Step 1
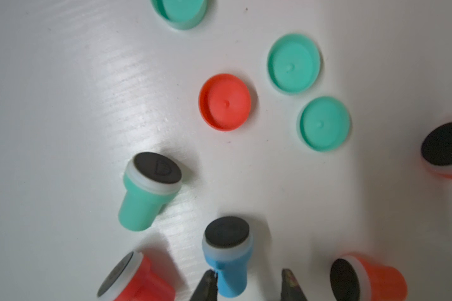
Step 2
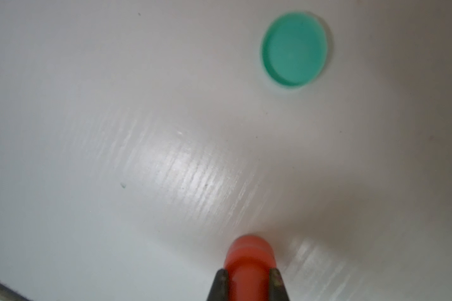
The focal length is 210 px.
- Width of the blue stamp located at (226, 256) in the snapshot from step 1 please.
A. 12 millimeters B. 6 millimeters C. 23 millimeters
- C.
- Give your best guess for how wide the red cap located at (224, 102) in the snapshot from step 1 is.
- 27 millimeters.
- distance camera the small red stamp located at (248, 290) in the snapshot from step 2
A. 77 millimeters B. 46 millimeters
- A.
